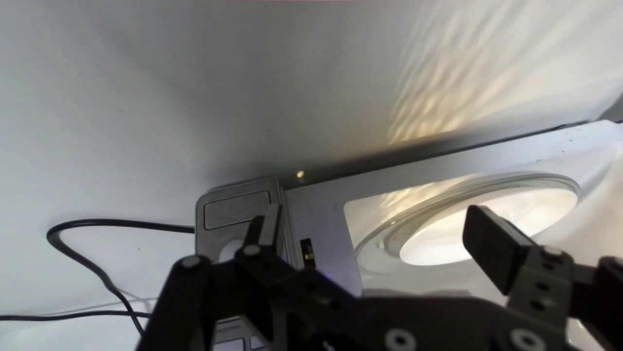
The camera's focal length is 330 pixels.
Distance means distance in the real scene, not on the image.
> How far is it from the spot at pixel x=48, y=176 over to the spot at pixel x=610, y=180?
0.538 metres
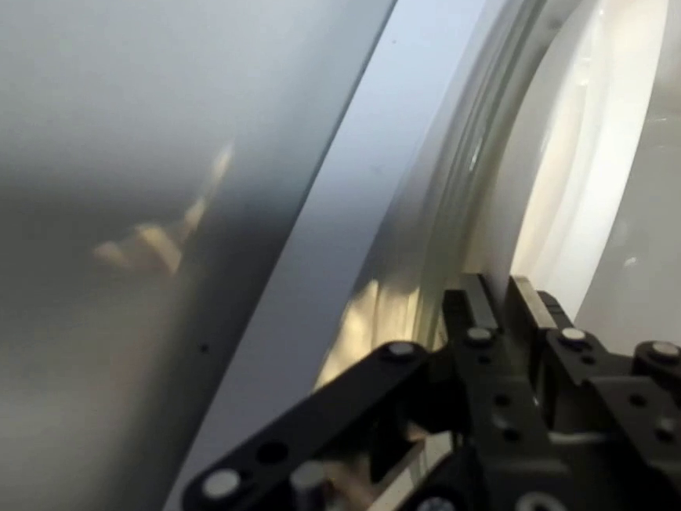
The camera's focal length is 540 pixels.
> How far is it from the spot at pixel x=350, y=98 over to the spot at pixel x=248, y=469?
0.128 metres
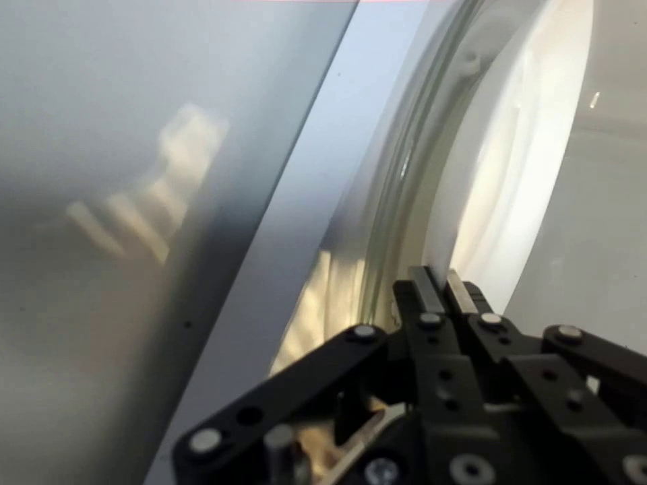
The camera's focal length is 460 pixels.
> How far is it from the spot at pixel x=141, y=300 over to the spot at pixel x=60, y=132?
0.057 metres
